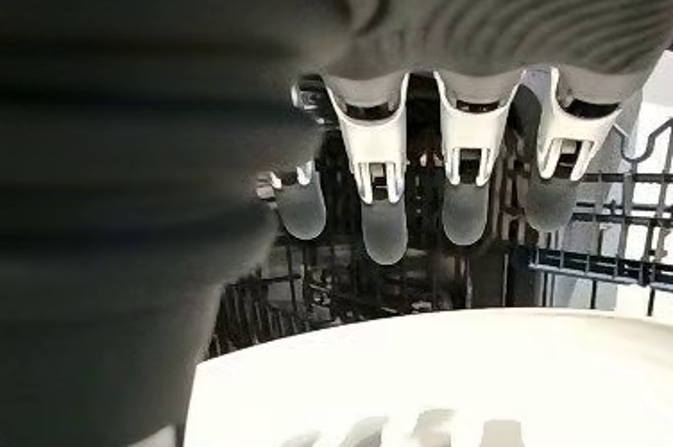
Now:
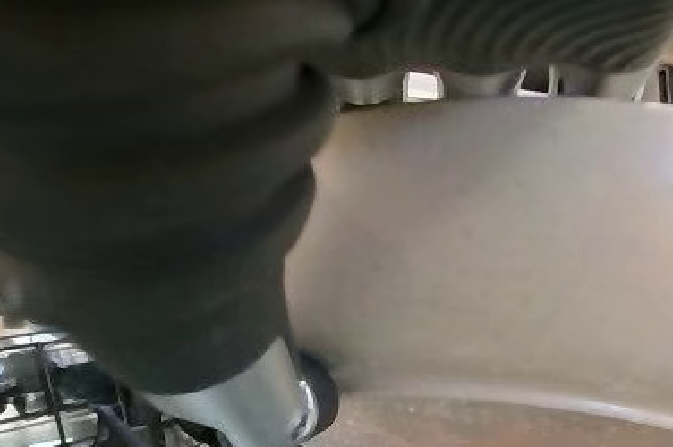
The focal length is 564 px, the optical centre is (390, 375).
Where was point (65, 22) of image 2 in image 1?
on the gripper
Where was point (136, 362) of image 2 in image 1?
on the gripper
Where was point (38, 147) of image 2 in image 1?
on the gripper
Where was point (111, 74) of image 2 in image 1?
on the gripper
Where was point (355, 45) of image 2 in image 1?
on the gripper
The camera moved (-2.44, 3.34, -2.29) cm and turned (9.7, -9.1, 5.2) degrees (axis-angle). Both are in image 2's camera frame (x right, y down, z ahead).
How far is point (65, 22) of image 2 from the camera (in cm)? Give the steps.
Same point in image 1: it moves with the camera, so can't triangulate
Depth by eye ≈ 4.0 cm
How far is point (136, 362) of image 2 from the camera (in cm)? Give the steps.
Same point in image 1: it moves with the camera, so can't triangulate
Depth by eye ≈ 7.0 cm
